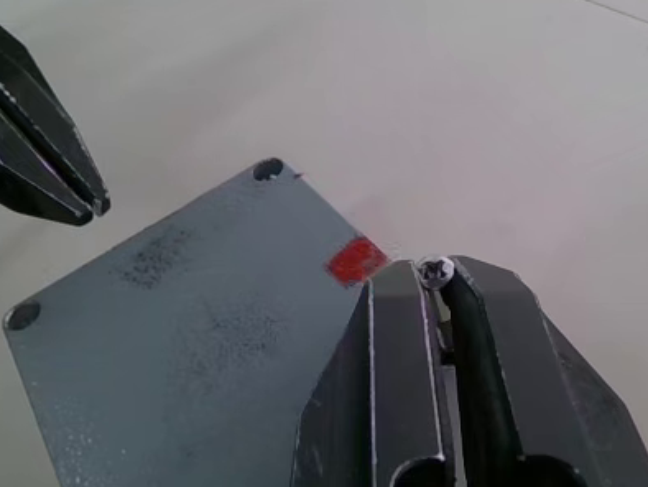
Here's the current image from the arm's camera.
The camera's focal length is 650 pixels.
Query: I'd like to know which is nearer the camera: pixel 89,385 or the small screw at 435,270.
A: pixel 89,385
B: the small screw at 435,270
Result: B
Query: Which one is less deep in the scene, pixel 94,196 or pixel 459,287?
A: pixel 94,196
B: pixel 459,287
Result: B
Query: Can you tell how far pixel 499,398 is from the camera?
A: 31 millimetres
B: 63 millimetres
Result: B
